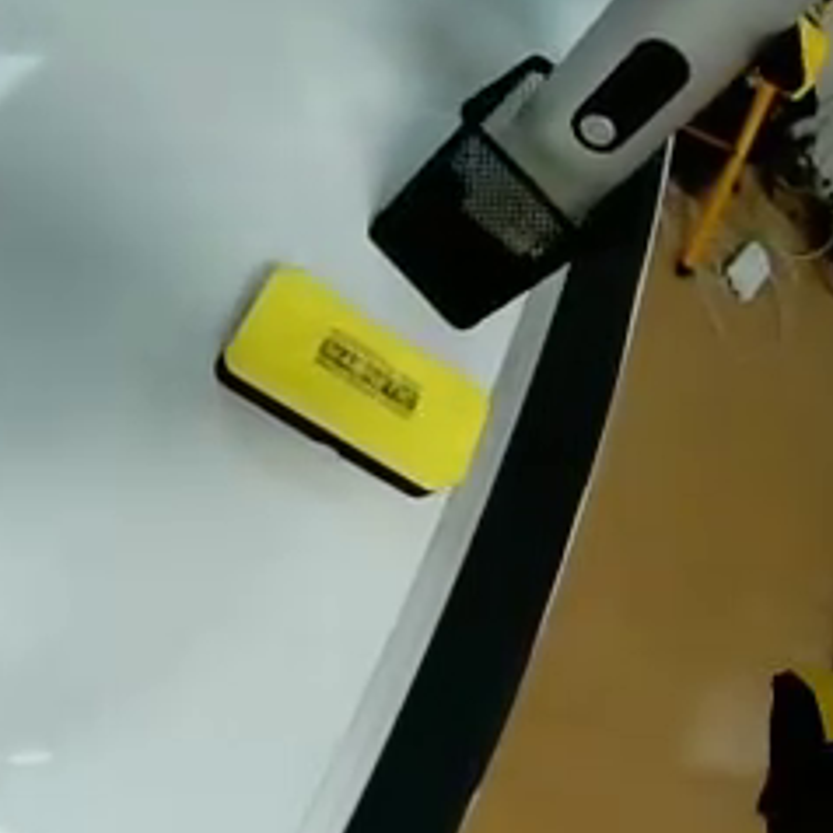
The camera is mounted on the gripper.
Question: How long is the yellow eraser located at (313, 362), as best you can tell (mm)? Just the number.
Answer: 108

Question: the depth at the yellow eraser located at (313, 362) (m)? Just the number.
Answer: 0.291

